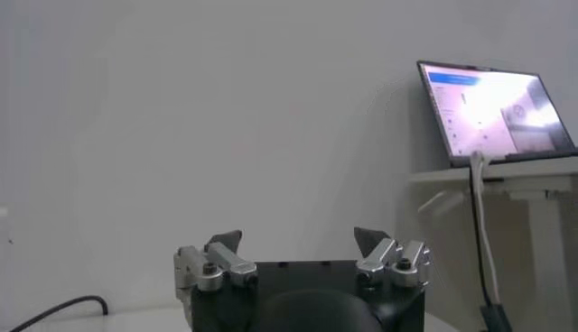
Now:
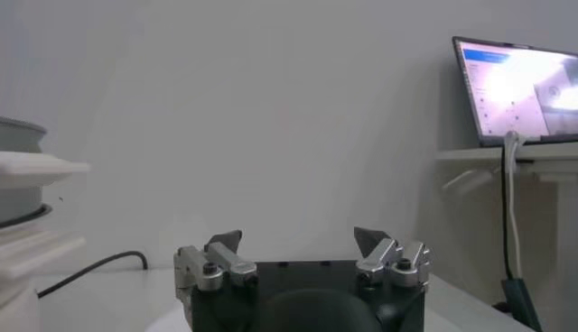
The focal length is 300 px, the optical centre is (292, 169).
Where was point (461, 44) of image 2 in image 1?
[425, 68]
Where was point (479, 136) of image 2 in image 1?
[449, 157]
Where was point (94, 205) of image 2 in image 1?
[48, 246]
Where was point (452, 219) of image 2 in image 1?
[432, 242]
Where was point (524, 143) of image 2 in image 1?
[490, 163]
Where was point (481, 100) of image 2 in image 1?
[449, 121]
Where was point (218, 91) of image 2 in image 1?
[183, 122]
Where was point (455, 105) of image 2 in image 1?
[425, 126]
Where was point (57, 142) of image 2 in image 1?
[7, 181]
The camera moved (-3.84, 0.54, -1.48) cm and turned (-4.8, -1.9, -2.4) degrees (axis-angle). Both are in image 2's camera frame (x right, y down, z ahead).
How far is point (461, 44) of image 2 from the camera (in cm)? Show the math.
Same point in image 1: (425, 68)
Lens distortion: small
Without the rotation = (425, 68) rotated by (4.8, 1.9, 2.4) degrees = (447, 43)
Disparity in x = 447 - 461 = -14 px
Pixels from centre = 447 - 292 = 155 px
Depth = (focal length · move right - pixels from centre · move ahead) / disparity = (300 · (-3.84) - 155 · (-1.48)) / (-14) = (-1152 - (-229.4)) / (-14) = -922.6 / (-14) = 65.9 cm
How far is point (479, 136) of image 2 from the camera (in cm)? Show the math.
Same point in image 1: (449, 157)
Lens distortion: small
Without the rotation = (449, 157) rotated by (4.8, 1.9, 2.4) degrees = (464, 138)
Disparity in x = 464 - 479 = -15 px
Pixels from centre = 464 - 292 = 172 px
Depth = (focal length · move right - pixels from centre · move ahead) / disparity = (300 · (-3.84) - 172 · (-1.48)) / (-15) = (-1152 - (-254.56)) / (-15) = -897.44 / (-15) = 59.8 cm
